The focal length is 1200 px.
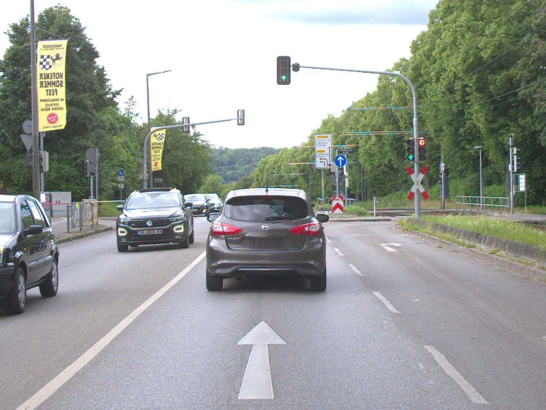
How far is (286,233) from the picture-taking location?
16568 millimetres

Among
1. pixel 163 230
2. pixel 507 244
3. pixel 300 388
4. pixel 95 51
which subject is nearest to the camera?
pixel 300 388

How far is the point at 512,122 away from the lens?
72.0m

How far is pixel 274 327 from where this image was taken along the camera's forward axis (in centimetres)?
1300

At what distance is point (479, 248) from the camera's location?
90.4 ft

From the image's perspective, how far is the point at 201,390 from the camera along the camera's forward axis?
29.5 feet

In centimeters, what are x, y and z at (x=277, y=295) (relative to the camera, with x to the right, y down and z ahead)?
(7, 126, 1688)

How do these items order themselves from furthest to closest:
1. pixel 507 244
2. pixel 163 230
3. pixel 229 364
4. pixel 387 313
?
pixel 163 230 → pixel 507 244 → pixel 387 313 → pixel 229 364

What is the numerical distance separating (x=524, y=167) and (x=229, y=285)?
1943 inches

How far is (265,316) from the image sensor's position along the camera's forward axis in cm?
1397

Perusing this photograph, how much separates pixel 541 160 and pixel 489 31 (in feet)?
27.3

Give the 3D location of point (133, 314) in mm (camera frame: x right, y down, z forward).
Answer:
(-1682, 1312, 14457)

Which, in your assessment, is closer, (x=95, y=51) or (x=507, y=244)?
(x=507, y=244)

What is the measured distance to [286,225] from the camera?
54.6 ft

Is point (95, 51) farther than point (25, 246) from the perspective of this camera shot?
Yes

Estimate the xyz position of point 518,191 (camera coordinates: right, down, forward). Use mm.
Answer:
(15050, -842, 73103)

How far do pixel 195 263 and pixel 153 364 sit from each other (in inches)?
532

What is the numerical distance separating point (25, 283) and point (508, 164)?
6084 cm

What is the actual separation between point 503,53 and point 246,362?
6051 cm

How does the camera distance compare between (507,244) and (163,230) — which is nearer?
(507,244)

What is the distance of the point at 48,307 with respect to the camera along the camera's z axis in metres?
16.1

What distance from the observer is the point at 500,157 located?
7702 centimetres

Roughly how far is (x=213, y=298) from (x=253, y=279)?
68cm
